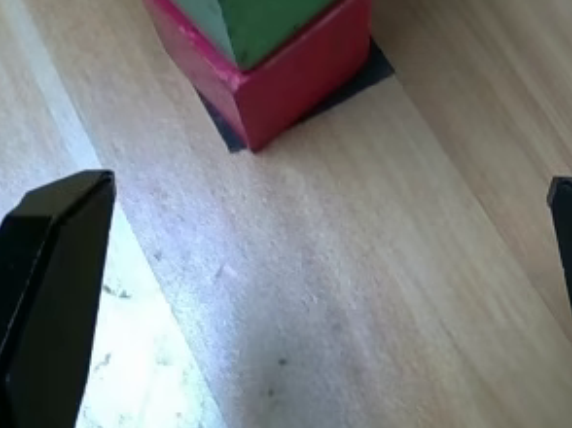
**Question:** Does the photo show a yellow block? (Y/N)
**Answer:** N

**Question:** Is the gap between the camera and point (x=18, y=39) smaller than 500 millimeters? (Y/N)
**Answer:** Y

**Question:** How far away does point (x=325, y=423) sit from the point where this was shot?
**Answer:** Approximately 177 millimeters.

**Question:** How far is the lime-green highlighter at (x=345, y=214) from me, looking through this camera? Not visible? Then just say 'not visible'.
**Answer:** not visible

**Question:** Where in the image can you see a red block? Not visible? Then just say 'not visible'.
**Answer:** (x=290, y=67)

